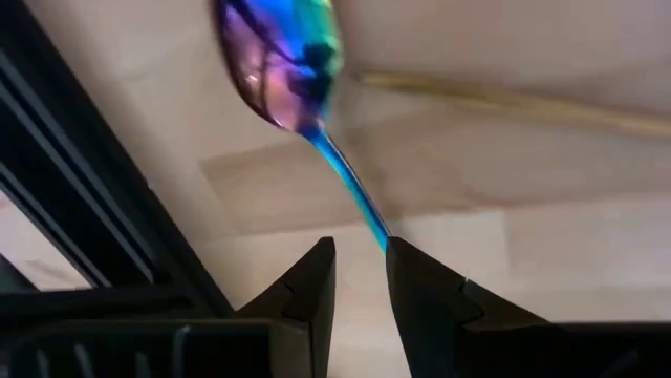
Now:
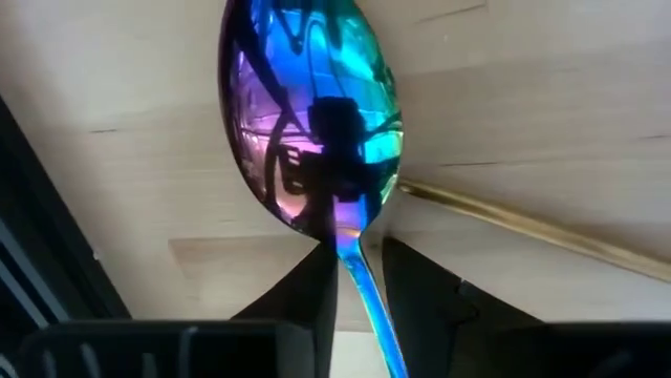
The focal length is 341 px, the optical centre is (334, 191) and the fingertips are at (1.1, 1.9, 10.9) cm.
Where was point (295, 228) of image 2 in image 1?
[283, 128]
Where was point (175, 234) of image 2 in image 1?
[203, 155]
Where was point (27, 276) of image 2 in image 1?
[115, 213]
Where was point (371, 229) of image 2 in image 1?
[344, 125]
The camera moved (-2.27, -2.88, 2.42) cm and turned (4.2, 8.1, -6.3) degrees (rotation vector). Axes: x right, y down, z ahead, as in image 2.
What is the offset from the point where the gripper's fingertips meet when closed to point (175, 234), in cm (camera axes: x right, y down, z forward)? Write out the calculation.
In image 1: (203, 155)
Lens distortion: small
Without the rotation = (203, 155) rotated by (-4.2, -8.1, 6.3) degrees = (149, 161)
Shift in y = 161 - 234 = -73 px
Pixels from centre = 161 - 191 = -30 px
Depth = (focal length · move down - pixels from centre · move ahead) / shift = (341 · (-2.88) - (-30) · 2.42) / (-73) = (-982.08 - (-72.6)) / (-73) = -909.48 / (-73) = 12.5 cm
Right of the camera = (x - centre x) · depth / focal length = (175 - 334) · 12.5 / 341 = -5.8 cm
Down from the camera = (y - centre y) · depth / focal length = (234 - 191) · 12.5 / 341 = 1.6 cm
From the fingertips = (right, down, depth) - fingertips = (-5.8, 1.6, 12.5) - (1.1, 1.9, 10.9) = (-6.9, -0.3, 1.6) cm
Between the fingers? no
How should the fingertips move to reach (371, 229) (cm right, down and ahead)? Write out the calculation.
In image 1: (344, 125)
Lens distortion: small
Without the rotation = (344, 125) rotated by (-4.2, -8.1, 6.3) degrees = (302, 149)
Shift in y = 149 - 229 = -80 px
Pixels from centre = 149 - 191 = -42 px
Depth = (focal length · move down - pixels from centre · move ahead) / shift = (341 · (-2.88) - (-42) · 2.42) / (-80) = (-982.08 - (-101.64)) / (-80) = -880.44 / (-80) = 11.0 cm
Right of the camera = (x - centre x) · depth / focal length = (371 - 334) · 11.0 / 341 = 1.2 cm
Down from the camera = (y - centre y) · depth / focal length = (229 - 191) · 11.0 / 341 = 1.2 cm
From the fingertips = (right, down, depth) - fingertips = (1.2, 1.2, 11.0) - (1.1, 1.9, 10.9) = (0.1, -0.7, 0.1) cm
Between the fingers? yes
